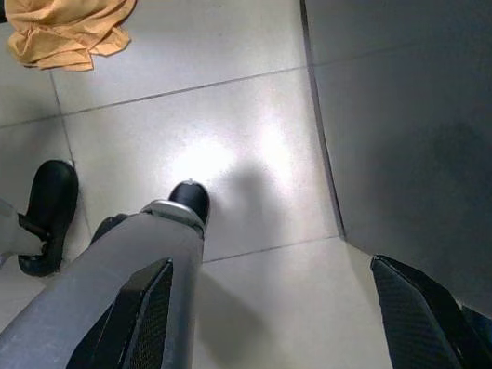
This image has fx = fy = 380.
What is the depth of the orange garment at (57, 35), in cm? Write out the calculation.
Physical size ≈ 16.7 cm
Endpoints: (11, 35), (127, 35)
Size in the image = 127 − 11 = 116 px
Depth = focal length × physical size / size in the image = 380 × 16.7 / 116 = 54.7 cm
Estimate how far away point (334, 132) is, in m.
0.54
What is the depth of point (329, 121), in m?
0.54
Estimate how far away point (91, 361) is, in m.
0.07
